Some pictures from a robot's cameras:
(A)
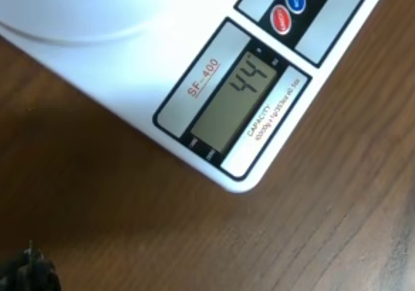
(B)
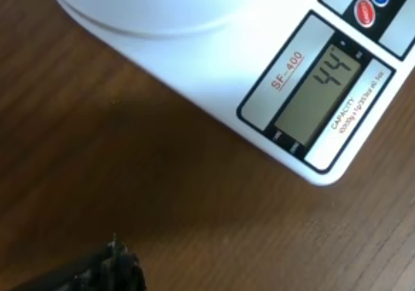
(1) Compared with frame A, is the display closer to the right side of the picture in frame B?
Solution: Yes
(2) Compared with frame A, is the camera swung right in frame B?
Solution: No
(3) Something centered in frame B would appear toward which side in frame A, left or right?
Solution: Left
